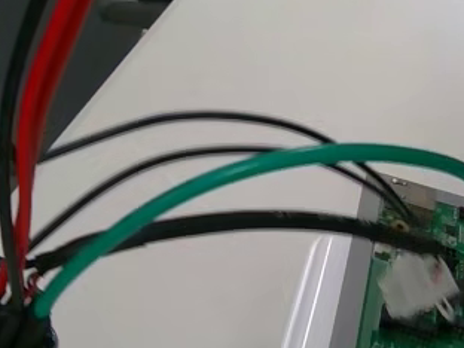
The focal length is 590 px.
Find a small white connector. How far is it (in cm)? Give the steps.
Position in the image: (421, 289)
Opposite edges: (378, 285), (458, 287)
Apparent size = sqrt((458 - 378)^2 + (287 - 285)^2) = 80 px
True size: about 4.0 cm
Depth = focal length * true size / apparent size = 590 * 4.0 / 80 = 29.5 cm
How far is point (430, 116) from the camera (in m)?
0.627
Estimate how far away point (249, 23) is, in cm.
72.5
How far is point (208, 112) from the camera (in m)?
0.589
